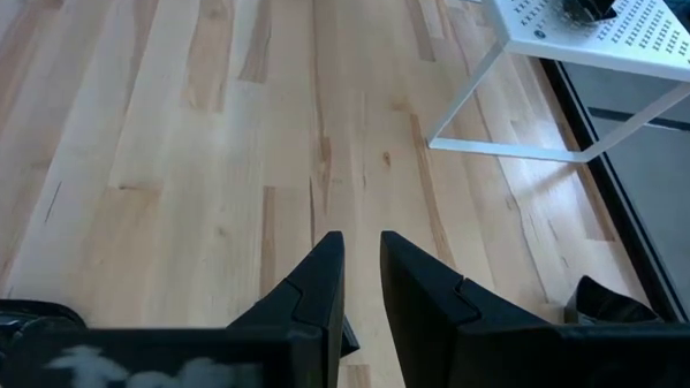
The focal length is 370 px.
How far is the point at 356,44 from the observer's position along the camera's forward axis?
0.478 m

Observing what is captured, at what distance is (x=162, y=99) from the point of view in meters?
0.362

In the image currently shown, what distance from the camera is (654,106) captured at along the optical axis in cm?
39.5

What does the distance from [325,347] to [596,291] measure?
0.376m

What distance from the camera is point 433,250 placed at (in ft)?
1.187

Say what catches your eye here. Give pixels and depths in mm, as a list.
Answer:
- bare tabletop [174, 132]: 348 mm

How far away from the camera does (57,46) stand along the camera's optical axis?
0.359 meters

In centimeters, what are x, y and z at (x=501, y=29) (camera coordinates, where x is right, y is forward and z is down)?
(12.7, 30.4, -13.4)

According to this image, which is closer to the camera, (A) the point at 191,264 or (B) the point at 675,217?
(A) the point at 191,264

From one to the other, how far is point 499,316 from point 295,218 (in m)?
0.286

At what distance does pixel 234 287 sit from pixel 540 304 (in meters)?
0.286

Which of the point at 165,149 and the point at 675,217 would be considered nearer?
the point at 165,149

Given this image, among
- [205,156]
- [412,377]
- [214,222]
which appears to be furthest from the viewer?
[205,156]

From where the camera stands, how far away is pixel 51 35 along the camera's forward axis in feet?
1.192

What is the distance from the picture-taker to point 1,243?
0.267m

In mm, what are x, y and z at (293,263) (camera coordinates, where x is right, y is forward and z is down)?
(-44, 319, 59)

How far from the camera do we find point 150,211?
1.007 ft

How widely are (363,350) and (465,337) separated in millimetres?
264
